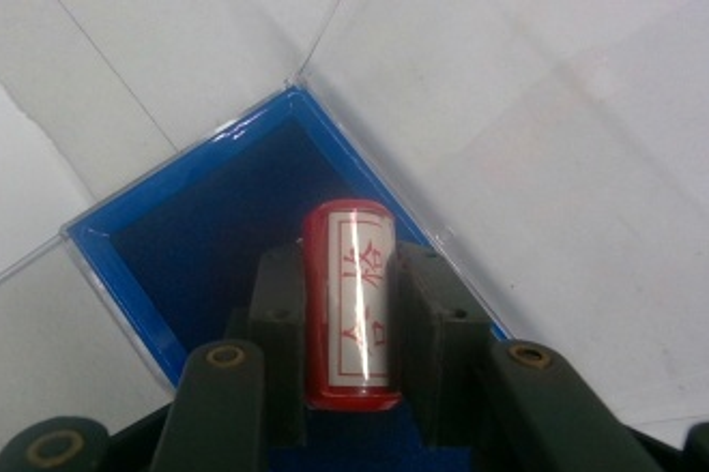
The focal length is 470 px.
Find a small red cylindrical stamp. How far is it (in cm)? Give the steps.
Position in the image: (349, 232)
Opposite edges: (347, 200), (353, 410)
Apparent span = sqrt((353 - 347)**2 + (410 - 200)**2) = 210 px
Physical span ~ 4.0 cm
Distance = focal length * physical span / apparent span = 470 * 4.0 / 210 = 9.0 cm
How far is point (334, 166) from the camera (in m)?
0.142
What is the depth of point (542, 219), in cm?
16.2
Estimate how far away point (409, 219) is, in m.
0.139
